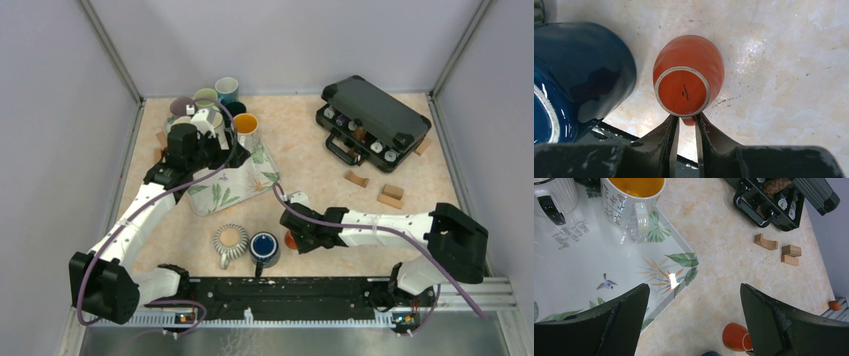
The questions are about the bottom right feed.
the leaf-print tray at pixel 578,278 side relative to gripper (left/right) = left
the leaf-print tray at pixel 578,278 forward offset from the jaw tips along the approach axis = 3.1 inches
